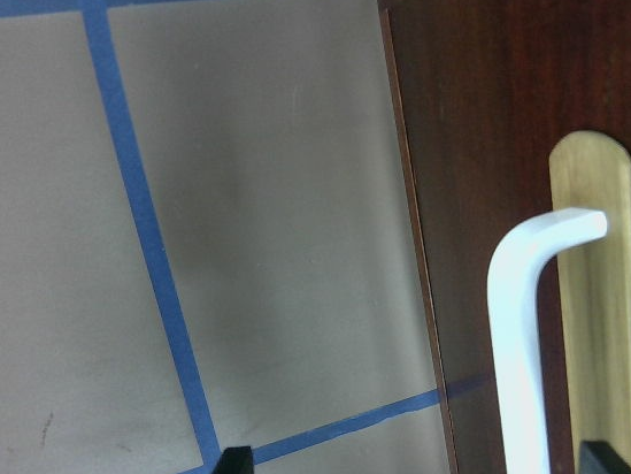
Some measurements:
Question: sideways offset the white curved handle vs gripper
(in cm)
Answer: right 2.8 cm

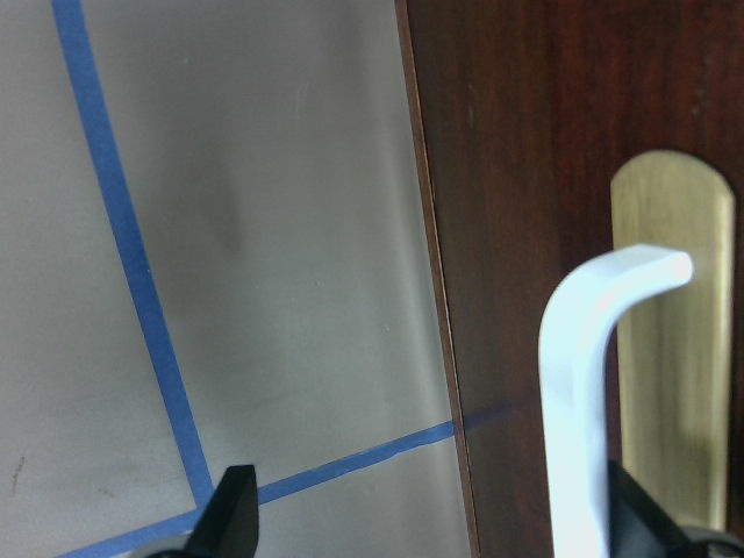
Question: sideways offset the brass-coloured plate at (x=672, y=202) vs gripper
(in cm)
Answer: right 5.3 cm

